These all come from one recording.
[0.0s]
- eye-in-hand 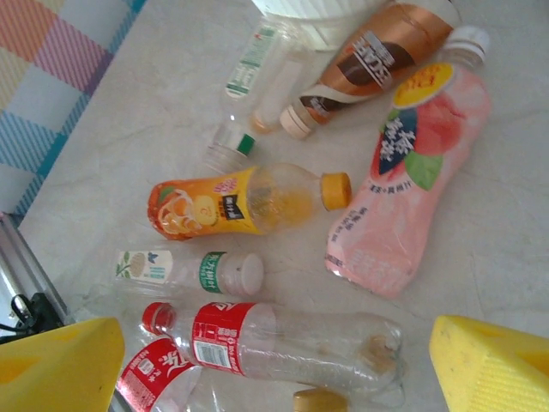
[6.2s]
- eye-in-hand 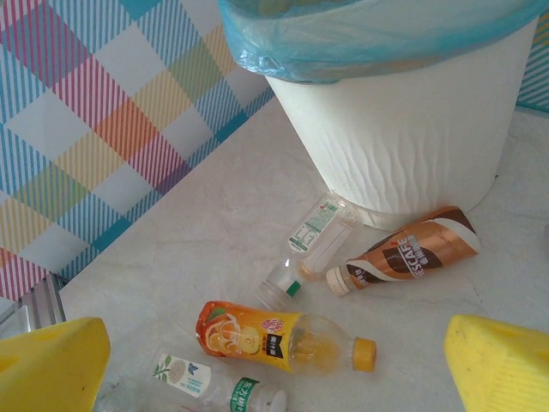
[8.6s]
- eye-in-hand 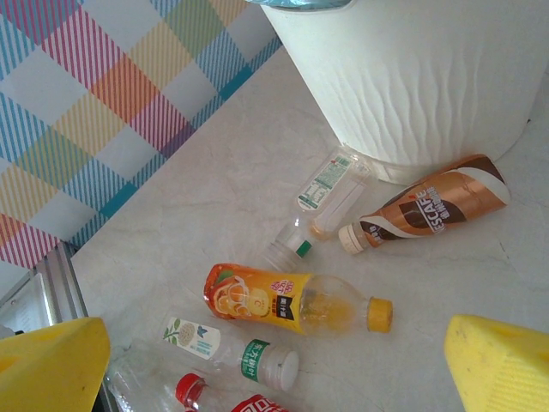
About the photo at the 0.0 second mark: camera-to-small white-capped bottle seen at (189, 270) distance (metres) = 0.310
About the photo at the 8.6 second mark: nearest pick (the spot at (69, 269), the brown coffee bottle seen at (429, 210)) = brown coffee bottle seen at (429, 210)
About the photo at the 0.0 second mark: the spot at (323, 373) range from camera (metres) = 0.243
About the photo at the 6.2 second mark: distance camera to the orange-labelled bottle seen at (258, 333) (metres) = 0.360
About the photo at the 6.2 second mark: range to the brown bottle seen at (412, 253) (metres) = 0.350
